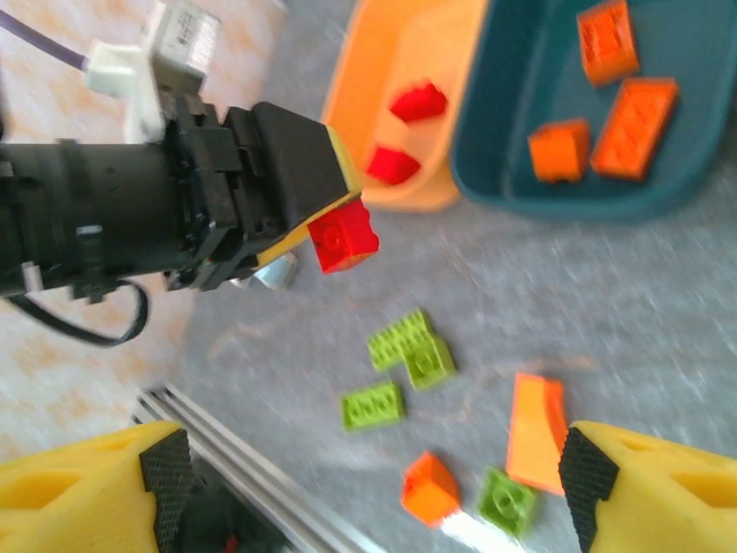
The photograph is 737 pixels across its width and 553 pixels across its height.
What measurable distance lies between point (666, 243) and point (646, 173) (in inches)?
1.99

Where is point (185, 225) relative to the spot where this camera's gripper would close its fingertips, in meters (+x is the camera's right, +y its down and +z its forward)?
(-0.078, -0.055, 0.093)

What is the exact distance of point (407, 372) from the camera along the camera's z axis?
1.283ft

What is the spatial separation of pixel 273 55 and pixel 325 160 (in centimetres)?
59.9

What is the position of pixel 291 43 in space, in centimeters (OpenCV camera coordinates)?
(-12.4, -34.9, 68.0)

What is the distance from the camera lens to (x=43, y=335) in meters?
0.617

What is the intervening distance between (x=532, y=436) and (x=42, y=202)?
278 mm

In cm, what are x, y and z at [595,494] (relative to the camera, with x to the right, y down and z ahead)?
(4.0, 4.0, 8.0)

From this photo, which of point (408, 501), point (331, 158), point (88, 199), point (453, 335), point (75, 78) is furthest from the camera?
point (75, 78)

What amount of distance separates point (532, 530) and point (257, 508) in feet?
0.984

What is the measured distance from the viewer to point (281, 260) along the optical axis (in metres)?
0.507

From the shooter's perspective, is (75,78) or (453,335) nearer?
(453,335)

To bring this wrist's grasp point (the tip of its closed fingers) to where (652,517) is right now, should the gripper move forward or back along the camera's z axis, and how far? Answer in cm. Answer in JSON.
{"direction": "back", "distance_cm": 2.9}

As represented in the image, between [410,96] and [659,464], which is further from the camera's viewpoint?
[410,96]

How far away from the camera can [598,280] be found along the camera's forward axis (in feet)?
1.003

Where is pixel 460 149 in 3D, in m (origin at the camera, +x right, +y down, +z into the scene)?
(0.065, -0.092, 0.334)

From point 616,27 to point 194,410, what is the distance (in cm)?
62.4

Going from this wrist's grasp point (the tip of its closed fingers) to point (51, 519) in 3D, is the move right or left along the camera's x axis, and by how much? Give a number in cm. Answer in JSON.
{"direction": "left", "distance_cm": 4.2}

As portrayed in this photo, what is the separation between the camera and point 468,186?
321 millimetres

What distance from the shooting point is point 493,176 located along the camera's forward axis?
0.352 metres

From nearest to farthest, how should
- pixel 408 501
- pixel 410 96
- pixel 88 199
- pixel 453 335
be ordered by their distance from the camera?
pixel 88 199, pixel 408 501, pixel 453 335, pixel 410 96

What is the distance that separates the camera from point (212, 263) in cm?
19.6

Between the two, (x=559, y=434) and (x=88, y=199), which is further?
(x=559, y=434)

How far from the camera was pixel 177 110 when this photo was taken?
0.575 feet

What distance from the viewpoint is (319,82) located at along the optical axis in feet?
1.978

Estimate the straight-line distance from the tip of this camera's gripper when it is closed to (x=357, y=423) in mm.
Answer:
326

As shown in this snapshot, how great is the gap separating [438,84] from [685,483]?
1.441ft
